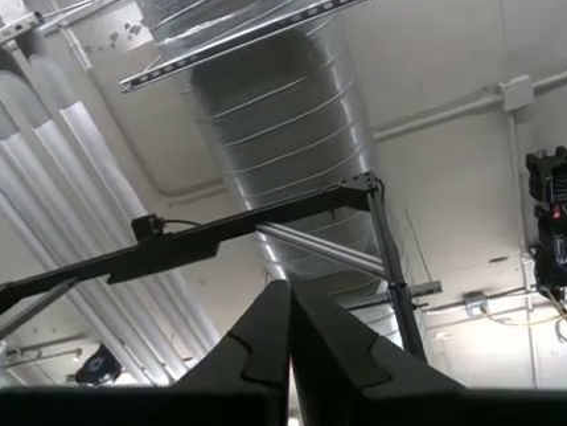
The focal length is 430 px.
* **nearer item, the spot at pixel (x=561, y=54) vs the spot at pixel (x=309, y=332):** spot at pixel (x=309, y=332)
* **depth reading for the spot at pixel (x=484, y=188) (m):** 2.2
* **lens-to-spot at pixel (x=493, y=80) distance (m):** 1.9
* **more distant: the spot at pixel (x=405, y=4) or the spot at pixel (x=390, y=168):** spot at pixel (x=390, y=168)
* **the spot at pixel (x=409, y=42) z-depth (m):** 1.9
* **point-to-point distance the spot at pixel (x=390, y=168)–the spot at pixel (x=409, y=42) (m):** 0.6
